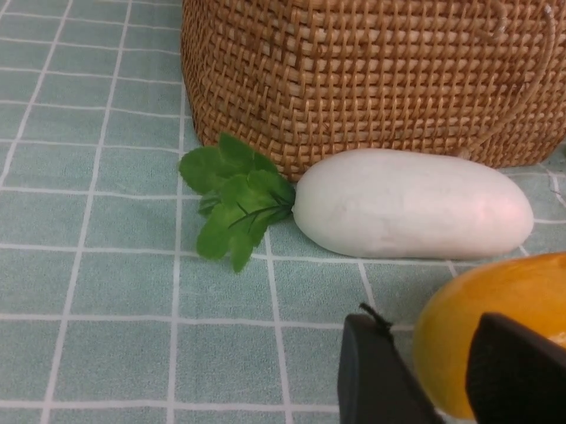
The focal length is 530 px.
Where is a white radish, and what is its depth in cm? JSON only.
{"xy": [394, 204], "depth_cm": 24.6}
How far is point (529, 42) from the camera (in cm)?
27.3
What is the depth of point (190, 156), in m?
0.298
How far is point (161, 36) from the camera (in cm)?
42.2
